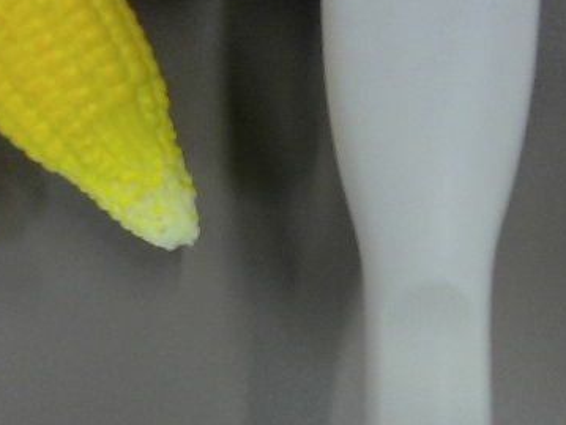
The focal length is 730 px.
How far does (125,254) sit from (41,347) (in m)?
0.039

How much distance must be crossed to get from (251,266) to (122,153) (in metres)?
0.055

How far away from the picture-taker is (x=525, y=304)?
211 mm

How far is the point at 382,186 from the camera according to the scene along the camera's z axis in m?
0.114

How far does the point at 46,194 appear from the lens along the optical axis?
0.695 feet

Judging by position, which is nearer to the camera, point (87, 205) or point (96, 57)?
point (96, 57)

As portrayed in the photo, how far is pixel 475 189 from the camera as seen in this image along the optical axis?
0.111 meters

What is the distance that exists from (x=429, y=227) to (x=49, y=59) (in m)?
0.098

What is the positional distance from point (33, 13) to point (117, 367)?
4.17 inches

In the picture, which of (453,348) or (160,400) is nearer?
(453,348)

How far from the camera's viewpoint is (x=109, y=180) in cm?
17.7

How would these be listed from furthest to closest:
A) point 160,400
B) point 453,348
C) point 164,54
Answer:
point 160,400 → point 164,54 → point 453,348

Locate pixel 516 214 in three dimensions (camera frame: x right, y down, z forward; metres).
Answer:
(0.067, 0.001, 0.206)

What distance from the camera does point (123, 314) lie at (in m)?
0.218

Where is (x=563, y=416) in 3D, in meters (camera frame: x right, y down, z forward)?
(0.088, 0.064, 0.218)

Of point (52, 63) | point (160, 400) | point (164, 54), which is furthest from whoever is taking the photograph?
point (160, 400)

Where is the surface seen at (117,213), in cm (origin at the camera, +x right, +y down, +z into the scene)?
(-4.0, 0.0, 18.2)

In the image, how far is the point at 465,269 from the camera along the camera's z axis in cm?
11.2

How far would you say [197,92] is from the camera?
0.665ft

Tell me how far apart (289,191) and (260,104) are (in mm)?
25

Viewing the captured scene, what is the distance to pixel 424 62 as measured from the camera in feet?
0.359

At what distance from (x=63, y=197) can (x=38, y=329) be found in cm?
4.1
